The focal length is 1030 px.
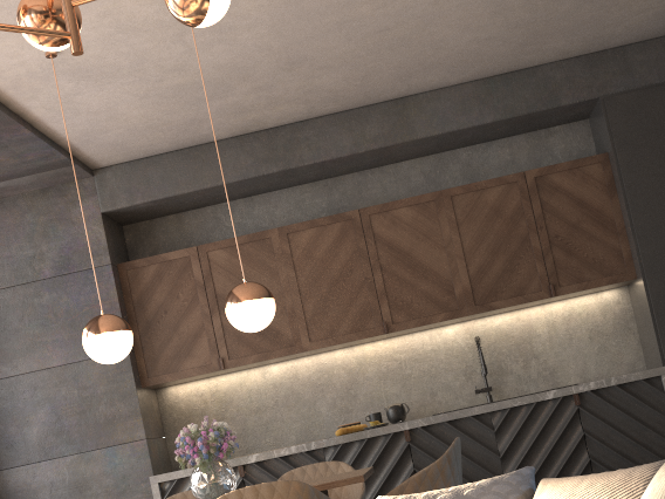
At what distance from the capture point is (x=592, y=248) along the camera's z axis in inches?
270

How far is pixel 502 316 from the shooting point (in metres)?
7.18

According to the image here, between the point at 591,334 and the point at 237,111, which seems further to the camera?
the point at 591,334

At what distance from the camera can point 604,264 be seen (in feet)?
22.4

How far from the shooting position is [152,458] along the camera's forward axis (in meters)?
6.82

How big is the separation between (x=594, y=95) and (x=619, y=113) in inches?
8.0

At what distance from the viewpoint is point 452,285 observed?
6903 millimetres

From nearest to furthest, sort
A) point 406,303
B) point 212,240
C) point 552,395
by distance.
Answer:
1. point 552,395
2. point 406,303
3. point 212,240

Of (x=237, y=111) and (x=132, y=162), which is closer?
(x=237, y=111)

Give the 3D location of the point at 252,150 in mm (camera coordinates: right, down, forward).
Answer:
(-534, -651, 7032)

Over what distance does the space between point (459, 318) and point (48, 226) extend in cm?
283

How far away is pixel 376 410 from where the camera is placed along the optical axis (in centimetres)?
716

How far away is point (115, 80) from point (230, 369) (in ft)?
7.30

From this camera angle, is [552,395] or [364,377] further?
[364,377]

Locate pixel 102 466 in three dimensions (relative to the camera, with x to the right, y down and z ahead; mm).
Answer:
(-1530, 1440, 6784)

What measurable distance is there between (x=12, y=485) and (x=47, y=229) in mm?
1737

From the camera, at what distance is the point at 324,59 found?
6.03 metres

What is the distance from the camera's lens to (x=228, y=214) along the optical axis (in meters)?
7.48

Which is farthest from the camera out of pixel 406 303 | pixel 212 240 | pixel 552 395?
pixel 212 240

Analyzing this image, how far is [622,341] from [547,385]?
1.96ft

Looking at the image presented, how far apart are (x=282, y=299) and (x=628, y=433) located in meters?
2.42

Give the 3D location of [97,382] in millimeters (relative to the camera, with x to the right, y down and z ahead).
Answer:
(-1567, 887, 6877)

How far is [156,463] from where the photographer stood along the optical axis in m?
6.88
